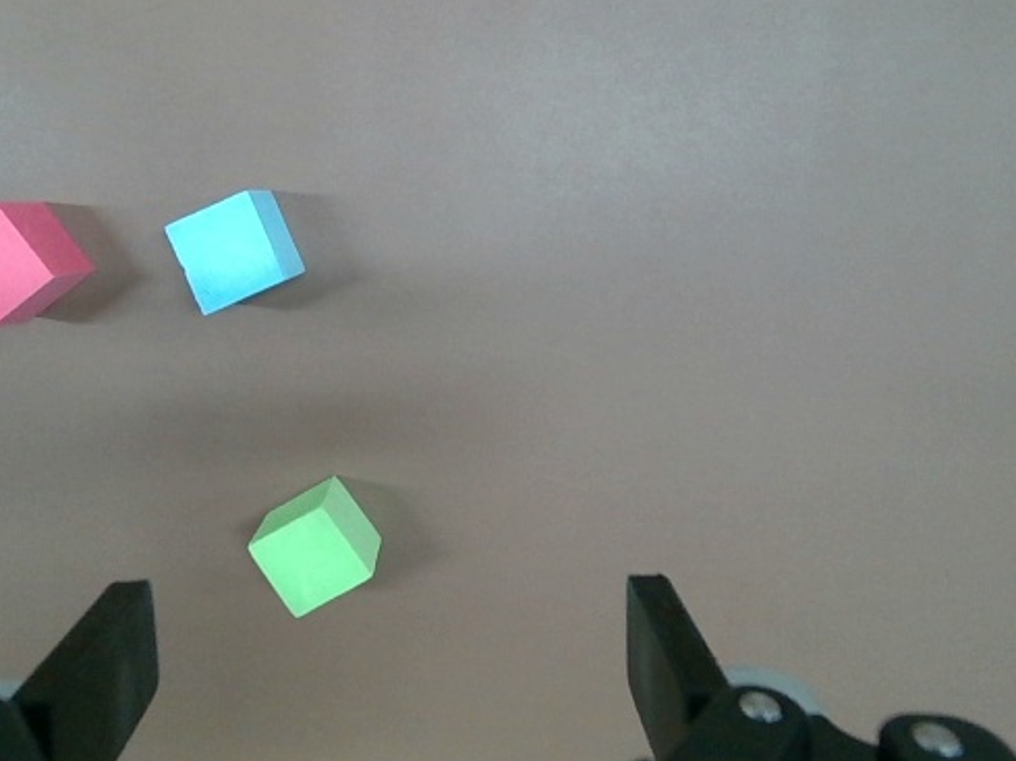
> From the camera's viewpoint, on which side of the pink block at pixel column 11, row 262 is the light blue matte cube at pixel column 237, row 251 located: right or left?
right
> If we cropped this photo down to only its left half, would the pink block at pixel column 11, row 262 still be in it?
yes
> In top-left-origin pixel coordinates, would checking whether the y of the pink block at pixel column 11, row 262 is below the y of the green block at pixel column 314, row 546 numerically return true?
yes
